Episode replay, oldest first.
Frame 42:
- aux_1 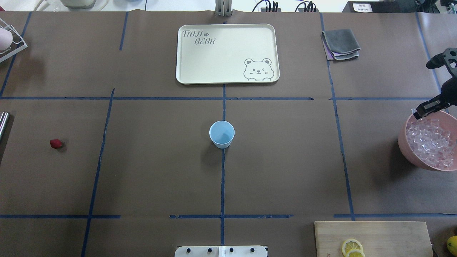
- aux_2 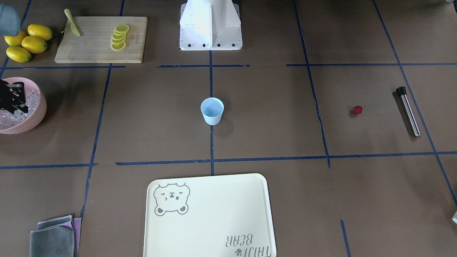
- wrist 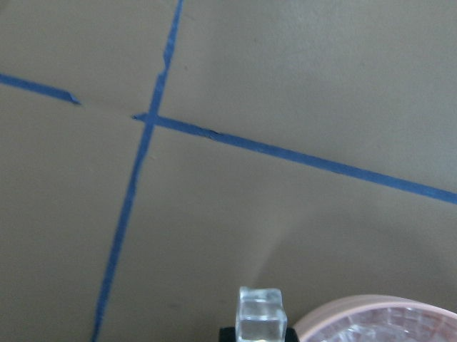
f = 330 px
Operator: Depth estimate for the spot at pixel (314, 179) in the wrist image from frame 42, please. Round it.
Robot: about 0.32 m
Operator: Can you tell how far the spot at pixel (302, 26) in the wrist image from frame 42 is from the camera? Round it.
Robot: about 0.33 m
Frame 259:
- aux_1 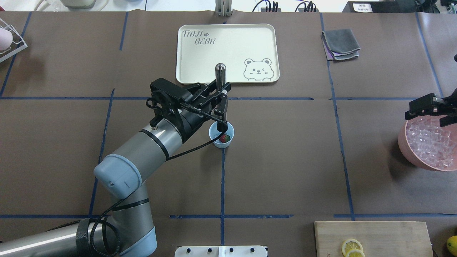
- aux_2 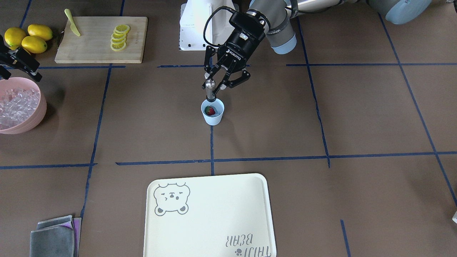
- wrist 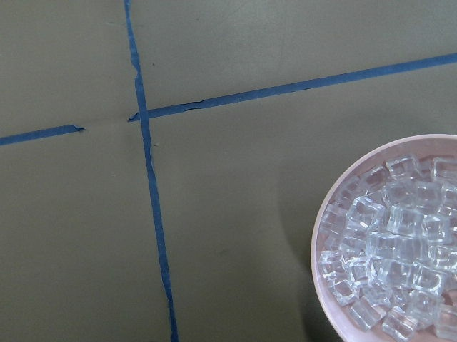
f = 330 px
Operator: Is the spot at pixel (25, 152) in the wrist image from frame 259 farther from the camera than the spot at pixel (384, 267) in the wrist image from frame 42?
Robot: yes
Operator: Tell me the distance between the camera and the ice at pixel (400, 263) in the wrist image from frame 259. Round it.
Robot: about 0.30 m
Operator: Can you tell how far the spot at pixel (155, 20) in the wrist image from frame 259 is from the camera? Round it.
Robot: about 0.39 m
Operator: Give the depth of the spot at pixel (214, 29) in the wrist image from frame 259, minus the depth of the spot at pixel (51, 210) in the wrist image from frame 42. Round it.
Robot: 0.05 m
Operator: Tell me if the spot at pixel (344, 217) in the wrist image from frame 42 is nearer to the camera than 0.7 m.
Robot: yes
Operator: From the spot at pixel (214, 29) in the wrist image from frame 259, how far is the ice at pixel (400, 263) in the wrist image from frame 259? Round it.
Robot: about 0.32 m
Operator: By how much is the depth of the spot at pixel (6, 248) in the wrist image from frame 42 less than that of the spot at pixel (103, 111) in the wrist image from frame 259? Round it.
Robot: 0.06 m
